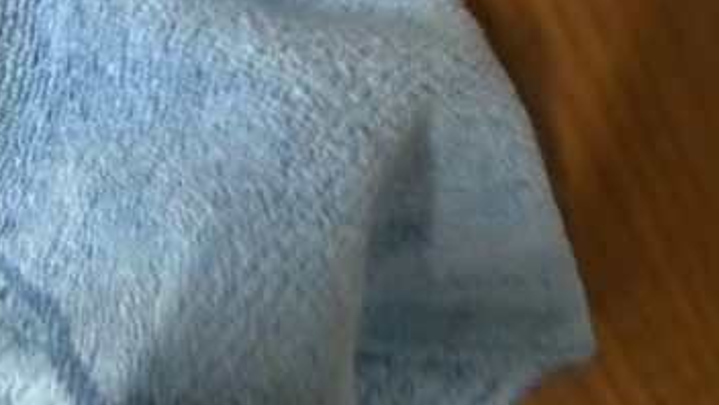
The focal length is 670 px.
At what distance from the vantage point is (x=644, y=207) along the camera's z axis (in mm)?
152

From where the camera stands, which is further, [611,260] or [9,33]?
[611,260]

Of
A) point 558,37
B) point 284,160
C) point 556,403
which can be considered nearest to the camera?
point 284,160

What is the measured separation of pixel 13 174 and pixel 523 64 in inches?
3.86

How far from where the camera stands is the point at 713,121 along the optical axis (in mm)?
151

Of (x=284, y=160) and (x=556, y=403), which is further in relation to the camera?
(x=556, y=403)

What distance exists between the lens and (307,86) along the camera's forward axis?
0.305 ft

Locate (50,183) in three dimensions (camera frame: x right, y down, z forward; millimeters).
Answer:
(-49, -3, 101)

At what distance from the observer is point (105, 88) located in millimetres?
97

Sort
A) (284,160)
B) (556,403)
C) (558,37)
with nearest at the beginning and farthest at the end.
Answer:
1. (284,160)
2. (558,37)
3. (556,403)

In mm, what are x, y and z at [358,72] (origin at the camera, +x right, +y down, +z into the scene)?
(0, -18, 96)

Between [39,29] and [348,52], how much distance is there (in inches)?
1.86

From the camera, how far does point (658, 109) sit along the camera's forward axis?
5.78 inches

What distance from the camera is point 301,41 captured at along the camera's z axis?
3.73 inches

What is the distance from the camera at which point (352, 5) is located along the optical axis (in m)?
0.104

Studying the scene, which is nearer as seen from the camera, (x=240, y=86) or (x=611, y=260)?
(x=240, y=86)

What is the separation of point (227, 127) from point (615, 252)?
99mm

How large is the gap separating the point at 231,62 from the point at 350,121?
0.73 inches

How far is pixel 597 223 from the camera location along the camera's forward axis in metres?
0.150

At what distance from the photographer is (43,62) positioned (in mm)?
99

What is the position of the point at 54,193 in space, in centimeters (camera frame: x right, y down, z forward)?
(-4.8, -0.1, 10.1)

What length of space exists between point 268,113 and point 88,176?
0.030 metres

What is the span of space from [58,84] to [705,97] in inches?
5.12
